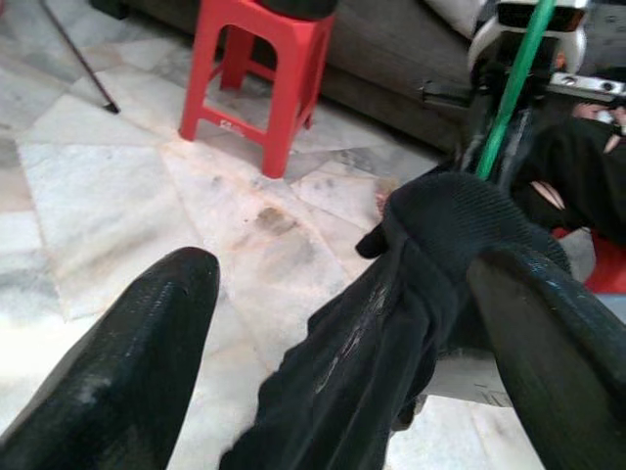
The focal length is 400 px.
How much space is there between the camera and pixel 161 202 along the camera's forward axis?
102.0cm

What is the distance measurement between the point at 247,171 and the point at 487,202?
1080 mm

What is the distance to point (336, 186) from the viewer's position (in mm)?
1274

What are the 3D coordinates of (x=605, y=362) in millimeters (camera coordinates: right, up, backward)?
(45, -20, -61)

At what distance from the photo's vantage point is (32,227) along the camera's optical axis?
88.2 centimetres

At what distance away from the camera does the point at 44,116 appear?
1063mm

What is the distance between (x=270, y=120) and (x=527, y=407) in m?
1.081

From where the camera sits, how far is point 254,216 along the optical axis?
42.95 inches

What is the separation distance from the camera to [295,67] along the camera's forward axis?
981 millimetres

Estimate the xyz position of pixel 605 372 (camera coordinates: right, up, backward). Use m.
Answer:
(0.045, -0.021, -0.061)

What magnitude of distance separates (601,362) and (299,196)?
114.3 centimetres

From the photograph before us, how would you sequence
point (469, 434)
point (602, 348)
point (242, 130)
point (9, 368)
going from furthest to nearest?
1. point (242, 130)
2. point (469, 434)
3. point (9, 368)
4. point (602, 348)

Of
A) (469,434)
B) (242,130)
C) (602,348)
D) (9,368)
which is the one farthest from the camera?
(242,130)

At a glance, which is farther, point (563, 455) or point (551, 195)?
point (551, 195)

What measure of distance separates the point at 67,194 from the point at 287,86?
0.603m

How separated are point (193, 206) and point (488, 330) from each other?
3.357ft

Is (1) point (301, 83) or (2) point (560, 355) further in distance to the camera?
(1) point (301, 83)

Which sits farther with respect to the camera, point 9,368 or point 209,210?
point 209,210

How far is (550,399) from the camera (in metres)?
0.072

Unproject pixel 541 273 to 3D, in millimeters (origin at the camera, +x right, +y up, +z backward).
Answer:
(45, -8, -79)

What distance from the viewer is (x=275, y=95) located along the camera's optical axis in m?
1.039

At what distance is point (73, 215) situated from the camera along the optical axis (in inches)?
36.48

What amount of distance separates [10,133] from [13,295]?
0.468 meters
